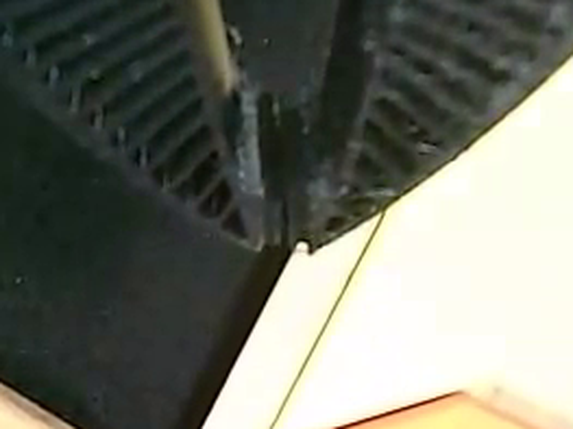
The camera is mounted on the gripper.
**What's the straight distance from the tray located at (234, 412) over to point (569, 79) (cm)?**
About 7.6 cm

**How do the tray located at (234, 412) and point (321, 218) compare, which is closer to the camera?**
Point (321, 218)

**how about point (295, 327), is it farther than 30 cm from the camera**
No

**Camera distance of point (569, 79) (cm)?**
About 16.7 cm

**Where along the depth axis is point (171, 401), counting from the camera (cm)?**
About 16.7 cm

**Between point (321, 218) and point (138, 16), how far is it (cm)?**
About 4.2 cm

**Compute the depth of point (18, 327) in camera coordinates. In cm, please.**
About 16.8 cm

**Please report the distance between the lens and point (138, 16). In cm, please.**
About 9.4 cm

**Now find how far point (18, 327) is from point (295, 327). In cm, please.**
About 4.8 cm

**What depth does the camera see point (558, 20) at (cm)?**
About 9.6 cm

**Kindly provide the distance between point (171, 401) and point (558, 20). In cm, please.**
About 9.7 cm

